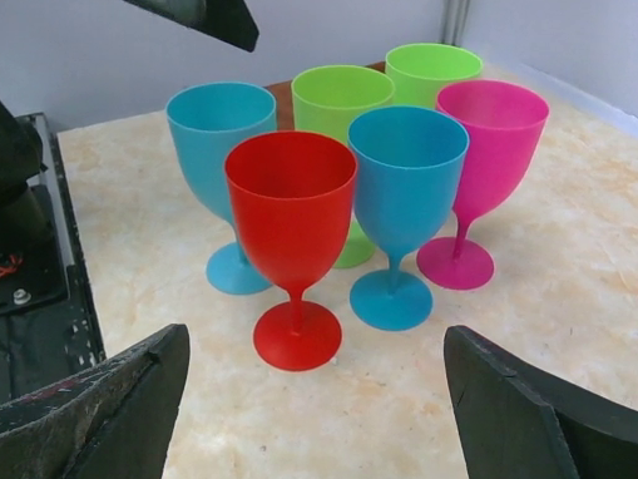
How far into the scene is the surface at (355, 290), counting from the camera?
17.7 in.
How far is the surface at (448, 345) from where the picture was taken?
5.7 in.
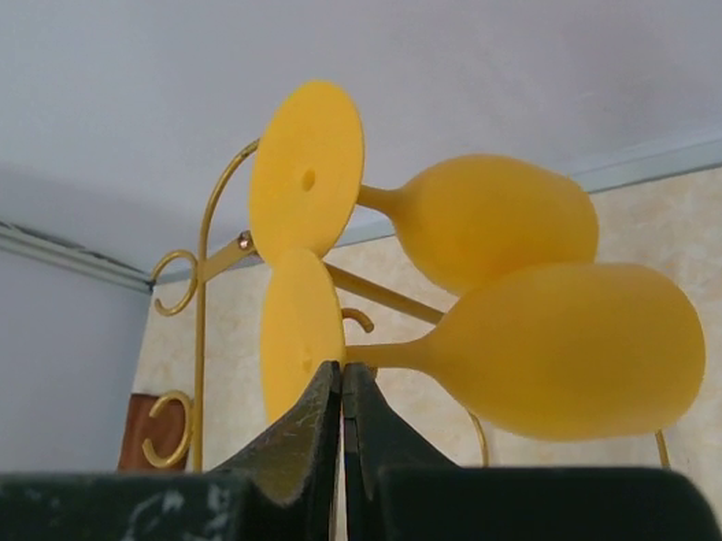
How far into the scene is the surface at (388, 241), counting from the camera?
25.4 in.
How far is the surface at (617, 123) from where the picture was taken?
18.3 in.
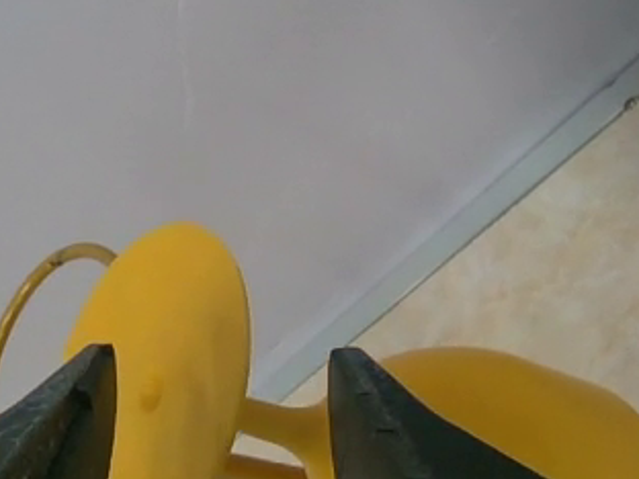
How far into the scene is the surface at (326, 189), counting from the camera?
20.2 in.
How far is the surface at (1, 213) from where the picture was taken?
16.7 in.
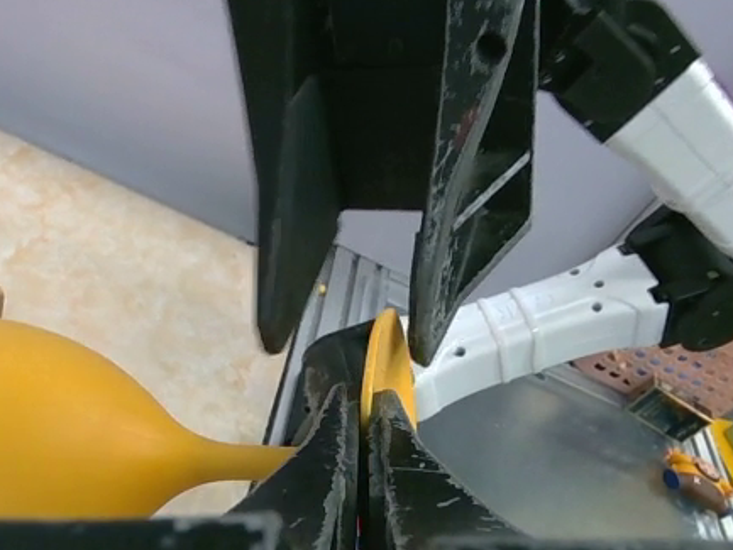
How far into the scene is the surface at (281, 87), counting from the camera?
7.2 in.
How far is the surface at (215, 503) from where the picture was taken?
19.5 in.
